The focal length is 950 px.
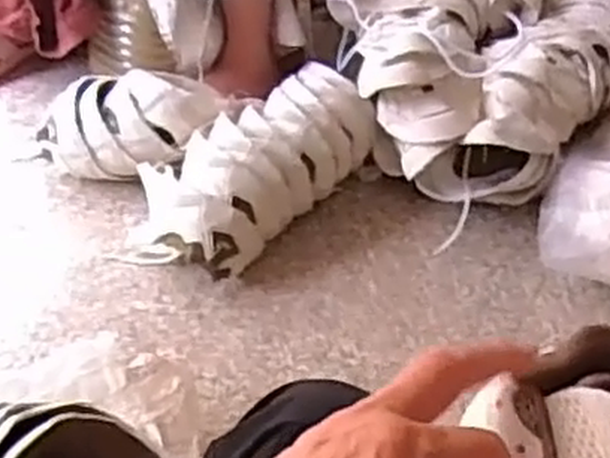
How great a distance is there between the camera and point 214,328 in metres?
1.10

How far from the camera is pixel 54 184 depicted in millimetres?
1284

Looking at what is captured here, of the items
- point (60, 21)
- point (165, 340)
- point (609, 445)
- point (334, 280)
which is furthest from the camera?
point (60, 21)

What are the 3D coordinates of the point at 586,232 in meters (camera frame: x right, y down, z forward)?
(0.337, 0.004, 1.129)

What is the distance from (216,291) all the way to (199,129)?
211 millimetres

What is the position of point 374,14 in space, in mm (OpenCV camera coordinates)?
(95, -292, 1294)

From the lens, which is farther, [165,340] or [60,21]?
[60,21]

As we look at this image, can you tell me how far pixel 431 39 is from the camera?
47.39 inches

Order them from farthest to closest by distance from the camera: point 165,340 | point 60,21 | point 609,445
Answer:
point 60,21 → point 165,340 → point 609,445

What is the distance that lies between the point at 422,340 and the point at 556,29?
1.489ft

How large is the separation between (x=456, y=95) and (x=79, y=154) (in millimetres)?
498

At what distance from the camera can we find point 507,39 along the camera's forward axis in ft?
4.18

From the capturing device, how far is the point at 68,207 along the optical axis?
1258 millimetres

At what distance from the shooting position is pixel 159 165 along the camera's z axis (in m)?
1.22

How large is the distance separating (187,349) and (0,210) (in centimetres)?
36.9

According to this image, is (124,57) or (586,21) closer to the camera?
(586,21)

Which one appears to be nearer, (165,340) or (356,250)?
(165,340)

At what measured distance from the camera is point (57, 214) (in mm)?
1249

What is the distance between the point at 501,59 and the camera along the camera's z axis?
1236 mm

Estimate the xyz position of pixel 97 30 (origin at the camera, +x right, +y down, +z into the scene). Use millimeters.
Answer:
(-307, -294, 1420)

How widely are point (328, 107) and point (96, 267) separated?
36.6 cm

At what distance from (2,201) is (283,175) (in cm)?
38.4

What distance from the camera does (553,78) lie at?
1195mm
